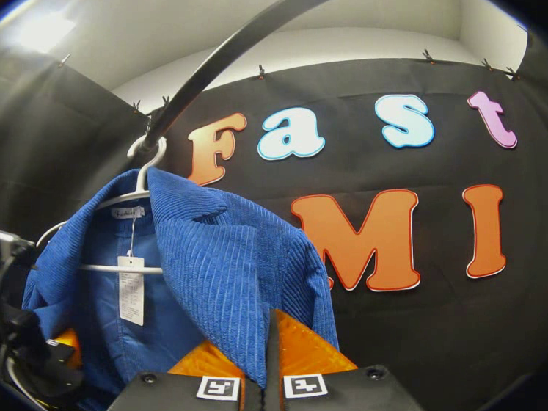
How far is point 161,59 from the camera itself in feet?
5.355

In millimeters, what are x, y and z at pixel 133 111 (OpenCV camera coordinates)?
(-751, -589, 1010)

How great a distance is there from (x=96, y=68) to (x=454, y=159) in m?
2.909

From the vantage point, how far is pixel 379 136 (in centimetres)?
66.4

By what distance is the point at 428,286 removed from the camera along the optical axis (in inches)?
19.51

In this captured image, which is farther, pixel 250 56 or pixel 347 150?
pixel 250 56

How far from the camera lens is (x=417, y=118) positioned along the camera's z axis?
2.060ft

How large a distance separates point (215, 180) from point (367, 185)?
53.4cm

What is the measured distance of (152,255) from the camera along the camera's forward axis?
26.2 centimetres

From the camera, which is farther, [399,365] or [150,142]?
[399,365]

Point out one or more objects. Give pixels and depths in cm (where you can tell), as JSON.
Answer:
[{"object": "jacket", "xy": [219, 271], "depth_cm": 13.3}, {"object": "rail", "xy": [255, 29]}, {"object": "white hanger", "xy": [136, 194]}]

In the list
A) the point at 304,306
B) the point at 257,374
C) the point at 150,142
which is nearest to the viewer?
the point at 257,374

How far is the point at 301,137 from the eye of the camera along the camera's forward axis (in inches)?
30.31

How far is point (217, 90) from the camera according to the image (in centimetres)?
102.0

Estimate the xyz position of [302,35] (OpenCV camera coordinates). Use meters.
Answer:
(0.241, -1.424, 1.296)

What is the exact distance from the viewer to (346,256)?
0.605 meters

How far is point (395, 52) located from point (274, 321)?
176.4cm

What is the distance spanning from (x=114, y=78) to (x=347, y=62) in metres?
2.317
